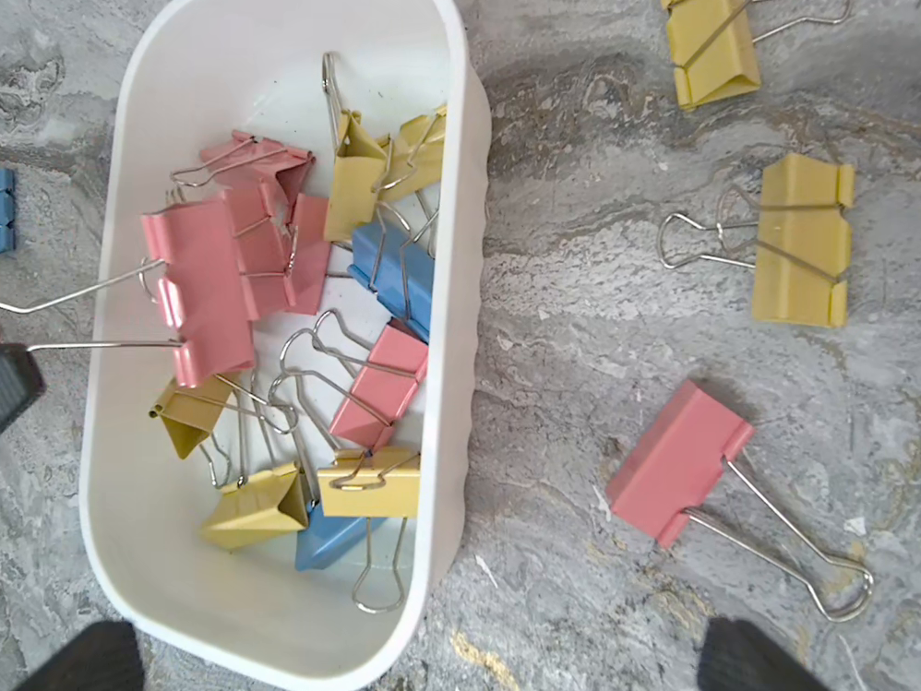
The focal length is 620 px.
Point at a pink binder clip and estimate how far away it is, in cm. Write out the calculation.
Pixel: (198, 295)
Endpoints: (158, 300), (245, 284)
Size in the image = sqrt((245 - 158)^2 + (300 - 284)^2) = 88 px
Real size: about 2.5 cm
Distance from the camera = focal length * real size / size in the image = 620 * 2.5 / 88 = 17.6 cm
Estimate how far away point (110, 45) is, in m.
0.375
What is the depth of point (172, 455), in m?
0.292
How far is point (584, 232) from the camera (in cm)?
24.8
